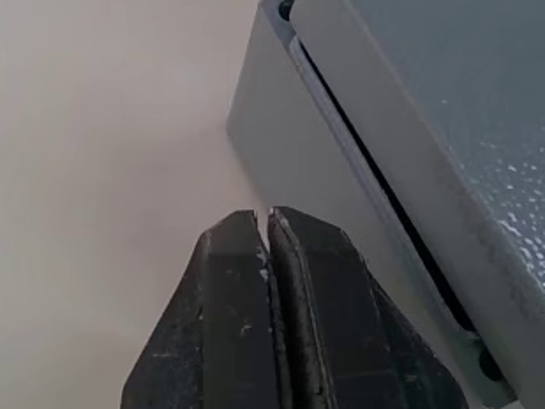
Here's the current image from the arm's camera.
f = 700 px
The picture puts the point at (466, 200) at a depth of 9 centimetres.
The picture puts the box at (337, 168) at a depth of 11 centimetres.
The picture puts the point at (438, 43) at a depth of 9 centimetres.
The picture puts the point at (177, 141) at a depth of 14 centimetres.
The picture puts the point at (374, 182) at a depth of 10 centimetres.
